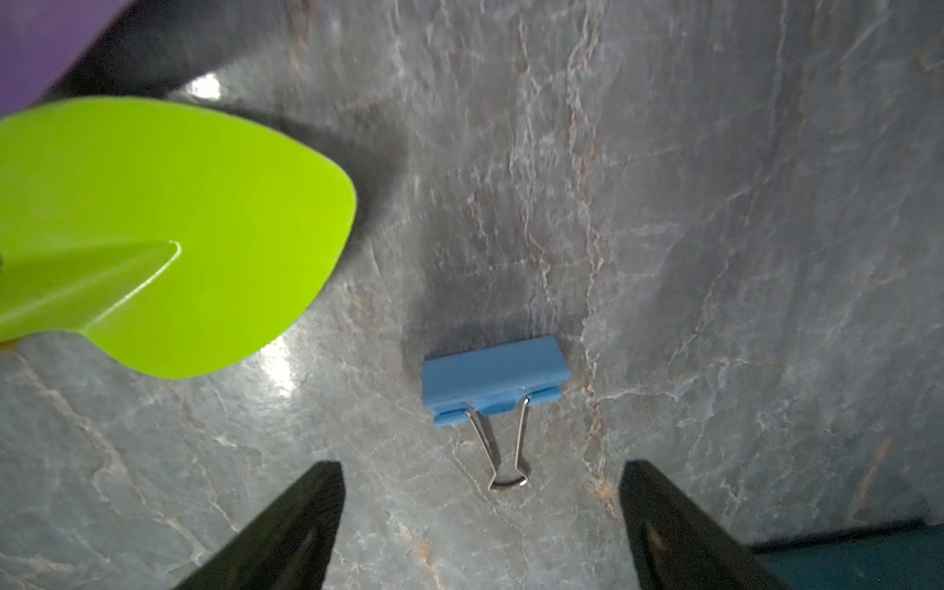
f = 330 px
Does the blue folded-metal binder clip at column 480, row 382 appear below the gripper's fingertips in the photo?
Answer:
no
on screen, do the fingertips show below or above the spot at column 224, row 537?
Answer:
above
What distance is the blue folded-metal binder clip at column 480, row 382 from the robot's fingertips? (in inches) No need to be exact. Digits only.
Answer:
1
